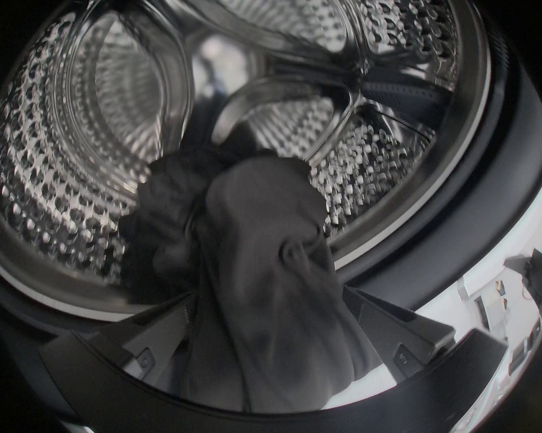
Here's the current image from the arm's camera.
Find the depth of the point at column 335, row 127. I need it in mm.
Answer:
~266 mm
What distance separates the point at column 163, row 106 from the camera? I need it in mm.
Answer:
~127 mm
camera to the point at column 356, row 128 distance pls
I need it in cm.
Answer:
~23.5 cm
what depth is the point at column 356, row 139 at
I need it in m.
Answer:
~0.238 m
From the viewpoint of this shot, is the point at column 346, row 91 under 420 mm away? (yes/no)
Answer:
yes
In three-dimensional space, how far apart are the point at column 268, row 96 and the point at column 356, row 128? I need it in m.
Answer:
~0.184 m
